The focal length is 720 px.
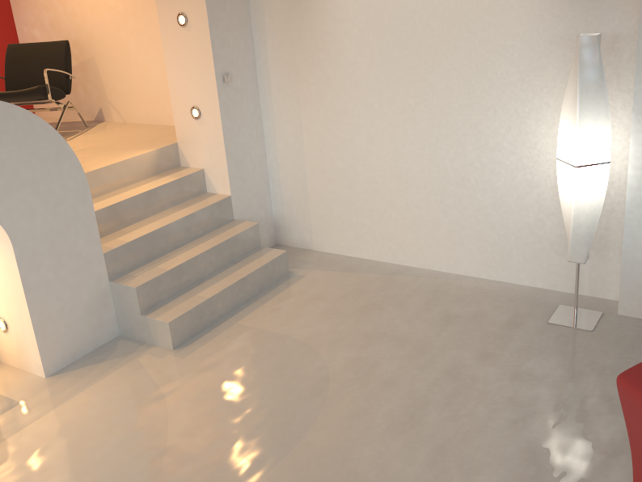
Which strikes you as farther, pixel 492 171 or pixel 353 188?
pixel 353 188

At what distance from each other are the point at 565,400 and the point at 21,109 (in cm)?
340

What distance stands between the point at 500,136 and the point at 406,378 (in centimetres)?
182

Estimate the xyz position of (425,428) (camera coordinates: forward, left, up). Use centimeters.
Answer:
(366, -54, -96)

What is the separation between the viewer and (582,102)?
4010 mm

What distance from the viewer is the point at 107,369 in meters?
4.50

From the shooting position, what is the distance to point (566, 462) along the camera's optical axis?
10.9 ft

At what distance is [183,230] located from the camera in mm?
5314

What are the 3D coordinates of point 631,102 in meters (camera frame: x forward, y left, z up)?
(4.30, -1.88, 0.84)

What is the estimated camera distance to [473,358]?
4.25m

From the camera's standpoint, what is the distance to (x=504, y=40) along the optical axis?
4.60 meters

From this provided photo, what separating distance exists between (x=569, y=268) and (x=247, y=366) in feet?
7.50

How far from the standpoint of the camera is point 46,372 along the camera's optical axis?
14.7ft

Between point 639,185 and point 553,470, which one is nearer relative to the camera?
point 553,470

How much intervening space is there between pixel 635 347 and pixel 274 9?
3.51 m

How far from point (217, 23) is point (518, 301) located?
2.97 m

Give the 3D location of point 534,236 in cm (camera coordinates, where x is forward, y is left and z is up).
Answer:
(495, -148, 3)

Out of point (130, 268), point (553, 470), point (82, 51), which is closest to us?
point (553, 470)

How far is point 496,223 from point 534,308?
2.21ft

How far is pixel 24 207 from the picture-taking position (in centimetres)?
419

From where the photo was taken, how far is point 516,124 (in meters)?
4.74

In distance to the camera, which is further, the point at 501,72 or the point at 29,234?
the point at 501,72

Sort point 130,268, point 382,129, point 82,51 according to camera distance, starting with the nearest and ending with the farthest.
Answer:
point 130,268
point 382,129
point 82,51
